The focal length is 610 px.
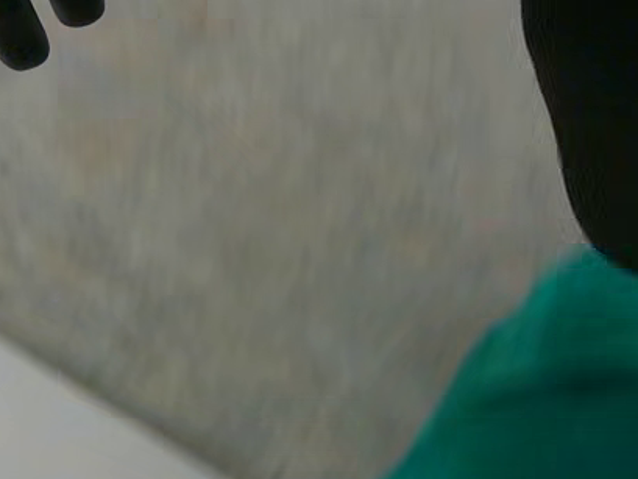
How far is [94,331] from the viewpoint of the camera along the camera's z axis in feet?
1.659

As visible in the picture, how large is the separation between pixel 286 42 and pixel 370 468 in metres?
0.369

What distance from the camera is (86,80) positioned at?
0.473m

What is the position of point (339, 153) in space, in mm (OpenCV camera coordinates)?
(16, -71, 504)

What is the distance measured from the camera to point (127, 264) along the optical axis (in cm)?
50.0

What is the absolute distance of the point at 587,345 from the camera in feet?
0.869

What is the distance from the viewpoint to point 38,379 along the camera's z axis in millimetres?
483

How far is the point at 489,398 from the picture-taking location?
282mm

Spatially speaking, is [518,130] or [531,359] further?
[518,130]

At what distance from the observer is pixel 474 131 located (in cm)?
51.2

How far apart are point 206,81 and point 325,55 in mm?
98

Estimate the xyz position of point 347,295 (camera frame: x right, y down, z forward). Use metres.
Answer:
(0.022, 0.046, 0.523)

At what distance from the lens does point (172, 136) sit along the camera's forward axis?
0.487 m

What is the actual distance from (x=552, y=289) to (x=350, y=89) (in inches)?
9.89

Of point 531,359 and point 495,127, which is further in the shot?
point 495,127

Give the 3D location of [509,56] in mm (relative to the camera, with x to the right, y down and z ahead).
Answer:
(154, -149, 506)

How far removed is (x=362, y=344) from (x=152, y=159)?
234 mm

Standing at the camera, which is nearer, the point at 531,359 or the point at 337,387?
the point at 531,359

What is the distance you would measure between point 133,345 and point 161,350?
2.4 centimetres

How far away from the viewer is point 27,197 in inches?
18.98

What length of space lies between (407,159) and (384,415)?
22.0 centimetres
